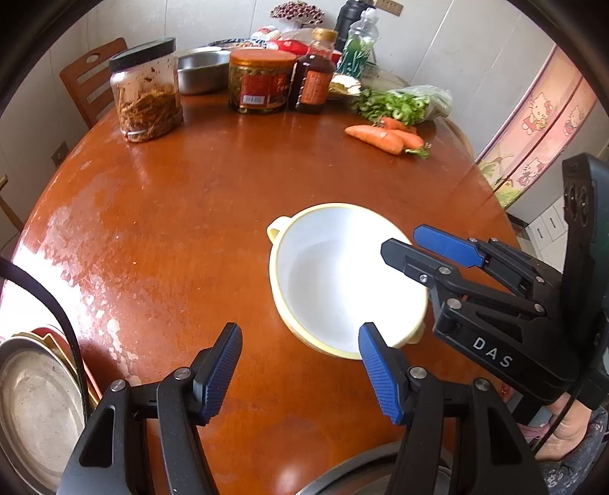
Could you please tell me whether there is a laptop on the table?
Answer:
No, there is no laptop on the table.
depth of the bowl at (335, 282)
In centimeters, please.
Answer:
18.0
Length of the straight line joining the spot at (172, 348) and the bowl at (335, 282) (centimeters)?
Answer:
13.5
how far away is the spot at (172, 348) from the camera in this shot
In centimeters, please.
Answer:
14.5
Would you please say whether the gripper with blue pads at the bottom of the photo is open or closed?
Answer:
It is open.
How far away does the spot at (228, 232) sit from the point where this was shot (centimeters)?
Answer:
19.8
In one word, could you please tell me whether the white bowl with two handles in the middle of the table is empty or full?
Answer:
Empty
